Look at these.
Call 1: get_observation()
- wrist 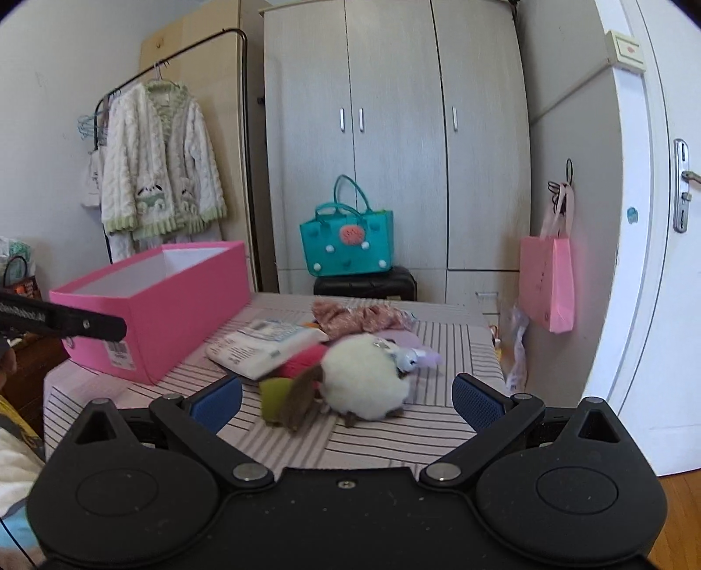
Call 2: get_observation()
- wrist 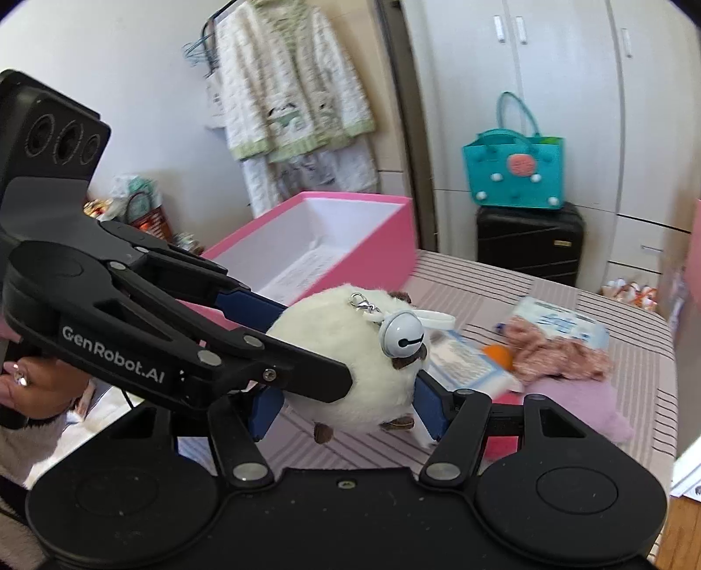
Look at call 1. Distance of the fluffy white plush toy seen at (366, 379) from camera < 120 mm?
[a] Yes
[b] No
[b] No

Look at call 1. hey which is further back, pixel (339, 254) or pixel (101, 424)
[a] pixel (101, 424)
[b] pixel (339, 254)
[b] pixel (339, 254)

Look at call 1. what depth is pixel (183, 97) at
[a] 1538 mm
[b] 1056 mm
[b] 1056 mm

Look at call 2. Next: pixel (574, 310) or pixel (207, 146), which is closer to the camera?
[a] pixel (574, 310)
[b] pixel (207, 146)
[a] pixel (574, 310)

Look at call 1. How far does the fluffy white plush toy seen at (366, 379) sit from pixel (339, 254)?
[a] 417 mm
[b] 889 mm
[b] 889 mm

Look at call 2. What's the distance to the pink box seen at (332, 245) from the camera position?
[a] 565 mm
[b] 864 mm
[a] 565 mm

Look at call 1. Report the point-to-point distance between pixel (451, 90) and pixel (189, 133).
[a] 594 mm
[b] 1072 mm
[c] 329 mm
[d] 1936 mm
[b] 1072 mm

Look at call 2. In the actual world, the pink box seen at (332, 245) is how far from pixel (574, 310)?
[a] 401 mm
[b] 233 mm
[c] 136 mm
[a] 401 mm

